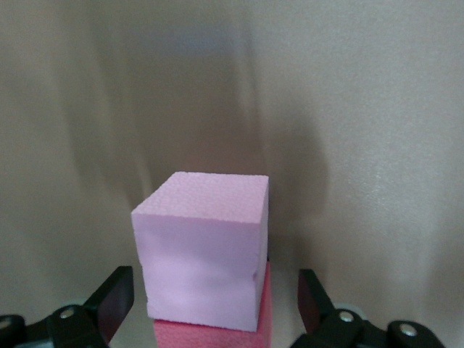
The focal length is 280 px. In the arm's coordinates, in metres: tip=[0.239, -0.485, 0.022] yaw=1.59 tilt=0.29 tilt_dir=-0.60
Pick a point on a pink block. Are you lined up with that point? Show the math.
Pink block: pixel (200, 228)
Where the gripper would land: (216, 283)
Gap right in the image ≈ 0.002 m
Gap up in the image ≈ 0.051 m
Image right, in the arm's axes = (cos(yaw), sin(yaw)) = (cos(1.59), sin(1.59)) = (-0.019, 1.000)
Image up, in the arm's axes = (-sin(yaw), cos(yaw)) = (-1.000, -0.019)
Move = gap right · image right + gap up · image up = 0.002 · (-0.019, 1.000) + 0.051 · (-1.000, -0.019) = (-0.051, 0.001) m
New position = tip + move = (0.239, -0.485) + (-0.051, 0.001) = (0.188, -0.484) m
Length of the move = √((-0.051)² + 0.001²) = 0.051 m
Lined up (within 0.02 m)? 0.051 ≥ 0.02, so no
